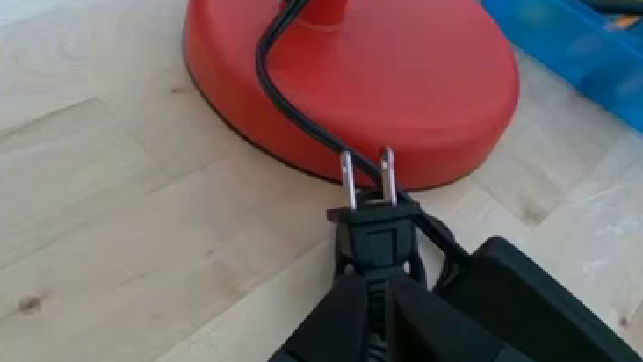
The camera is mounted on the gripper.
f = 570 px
The camera sees point x=411, y=313 at a depth of 3 inches.
From the camera's viewpoint, the closer of point x=564, y=21 and point x=401, y=195 is point x=401, y=195.
The straight-line distance between point x=411, y=313 and point x=401, y=195 is 4 inches.
